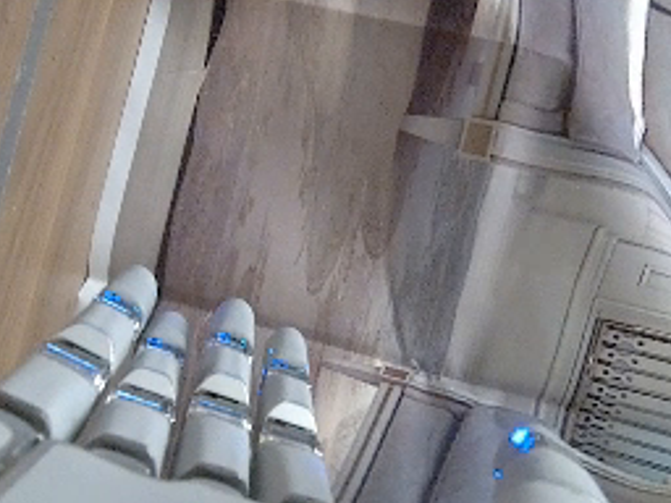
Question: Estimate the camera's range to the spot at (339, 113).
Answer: roughly 48.9 centimeters

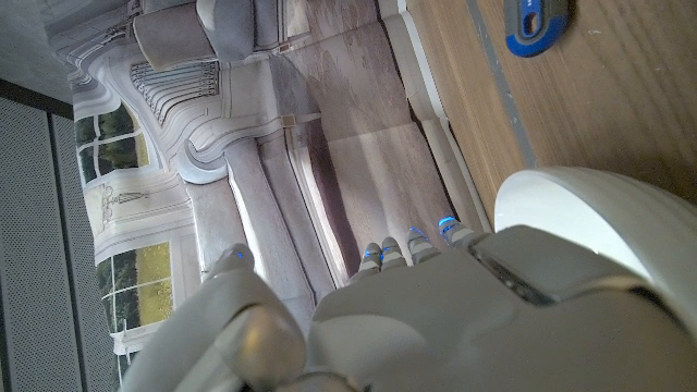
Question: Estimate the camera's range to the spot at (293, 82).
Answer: roughly 48.1 centimeters

